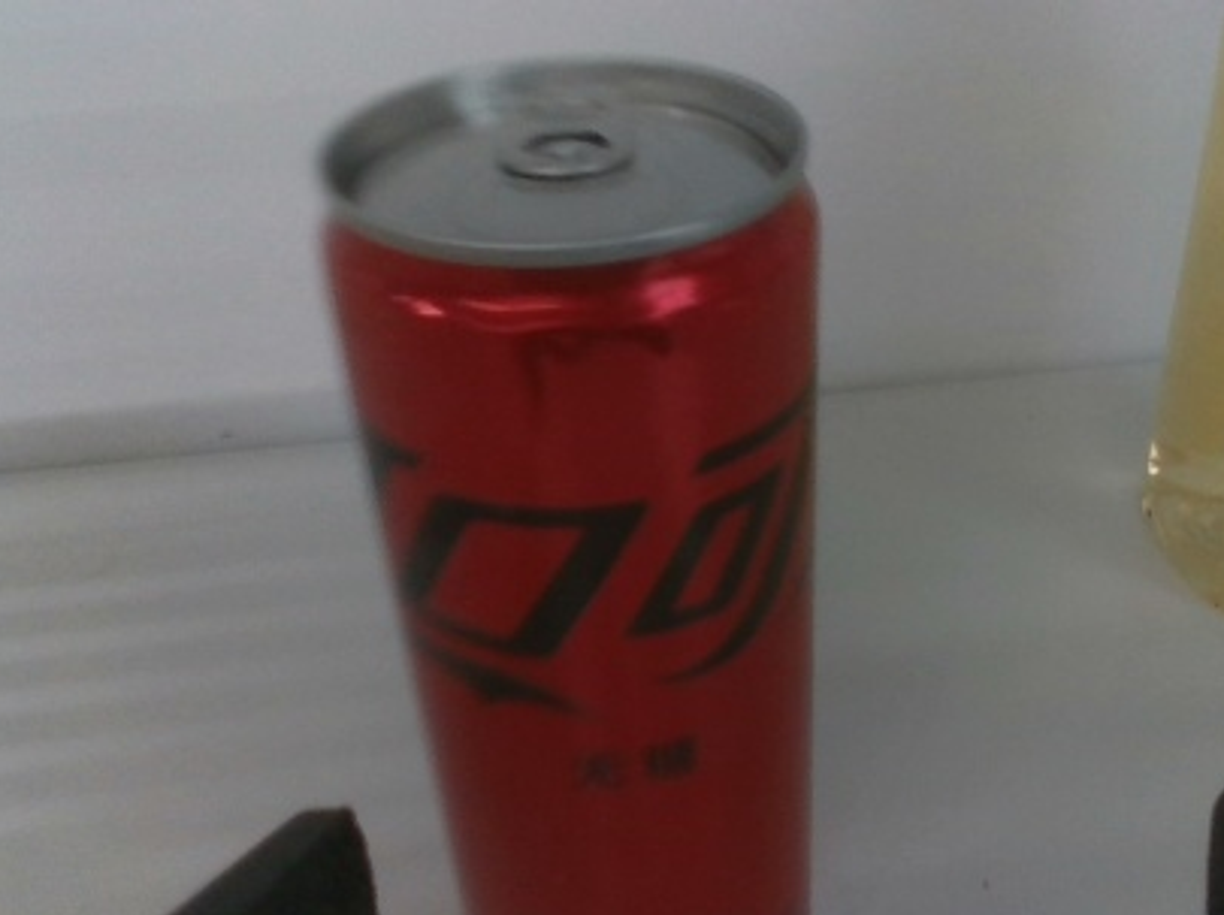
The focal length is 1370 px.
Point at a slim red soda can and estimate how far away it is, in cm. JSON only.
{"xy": [569, 231], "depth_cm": 13.6}
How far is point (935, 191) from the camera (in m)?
0.361
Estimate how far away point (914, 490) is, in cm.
35.0
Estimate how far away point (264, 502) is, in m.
0.349
